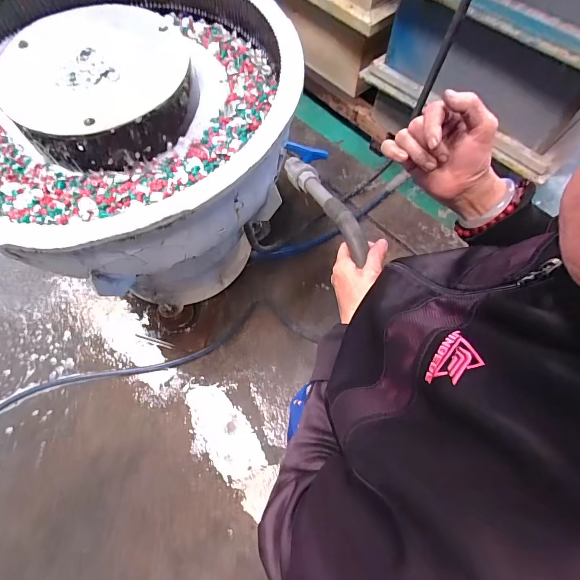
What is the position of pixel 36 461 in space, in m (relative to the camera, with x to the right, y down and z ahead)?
(-0.936, 0.632, 1.267)

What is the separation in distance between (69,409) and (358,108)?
6.779ft

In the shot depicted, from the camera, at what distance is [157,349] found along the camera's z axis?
1.431m

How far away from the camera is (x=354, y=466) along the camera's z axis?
19.2 centimetres

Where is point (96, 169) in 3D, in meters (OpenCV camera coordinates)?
(-0.462, -0.287, 0.831)

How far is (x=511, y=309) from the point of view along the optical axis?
8.13 inches

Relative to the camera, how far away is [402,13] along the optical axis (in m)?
1.425

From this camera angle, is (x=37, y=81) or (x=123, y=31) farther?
(x=123, y=31)

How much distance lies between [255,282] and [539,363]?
55.45 inches

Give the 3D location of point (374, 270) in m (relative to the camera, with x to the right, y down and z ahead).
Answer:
(0.095, -0.022, 0.398)

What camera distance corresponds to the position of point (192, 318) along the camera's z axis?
144.2 centimetres

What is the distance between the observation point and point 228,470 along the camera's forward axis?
4.081 feet

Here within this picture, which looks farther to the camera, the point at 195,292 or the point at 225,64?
the point at 195,292

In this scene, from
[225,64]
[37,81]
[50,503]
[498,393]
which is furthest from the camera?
[50,503]

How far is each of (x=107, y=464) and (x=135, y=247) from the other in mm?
926

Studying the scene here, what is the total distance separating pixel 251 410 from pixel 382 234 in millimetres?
985

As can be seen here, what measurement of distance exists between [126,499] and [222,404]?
43.4 cm

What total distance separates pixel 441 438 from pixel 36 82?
1.050 m

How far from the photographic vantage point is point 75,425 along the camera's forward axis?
1.307 metres

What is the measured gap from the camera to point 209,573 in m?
1.117

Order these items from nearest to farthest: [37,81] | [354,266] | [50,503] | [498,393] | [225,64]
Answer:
[498,393]
[354,266]
[37,81]
[225,64]
[50,503]

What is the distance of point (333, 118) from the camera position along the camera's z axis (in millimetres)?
2042
